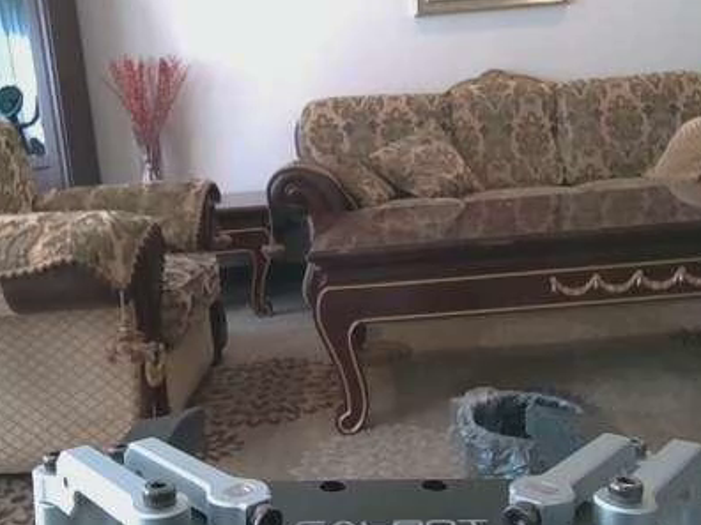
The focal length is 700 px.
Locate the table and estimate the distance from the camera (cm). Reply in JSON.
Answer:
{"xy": [613, 260], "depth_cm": 179.8}

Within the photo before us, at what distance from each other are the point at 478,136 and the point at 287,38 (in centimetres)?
114.3

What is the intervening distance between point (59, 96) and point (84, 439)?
7.423ft

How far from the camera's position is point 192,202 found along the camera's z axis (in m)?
2.386

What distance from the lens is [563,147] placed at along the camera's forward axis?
3.493 metres

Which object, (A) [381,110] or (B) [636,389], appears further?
(A) [381,110]

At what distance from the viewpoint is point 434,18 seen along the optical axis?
3680mm

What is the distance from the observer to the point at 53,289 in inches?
57.49

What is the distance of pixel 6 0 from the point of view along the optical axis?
328.7cm

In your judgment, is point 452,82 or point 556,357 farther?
point 452,82

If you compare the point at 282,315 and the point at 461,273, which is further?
the point at 282,315

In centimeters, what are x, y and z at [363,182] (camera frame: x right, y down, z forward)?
(5.7, -34.8, 305.7)

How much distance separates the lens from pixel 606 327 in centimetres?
260.2

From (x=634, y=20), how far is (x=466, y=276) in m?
2.594

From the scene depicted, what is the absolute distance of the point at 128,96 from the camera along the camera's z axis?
352.6 centimetres

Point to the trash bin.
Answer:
(516,428)

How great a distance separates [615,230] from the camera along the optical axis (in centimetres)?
175.4

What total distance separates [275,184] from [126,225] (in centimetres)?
142.3

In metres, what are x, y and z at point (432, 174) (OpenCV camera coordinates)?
(0.378, -0.409, 3.234)
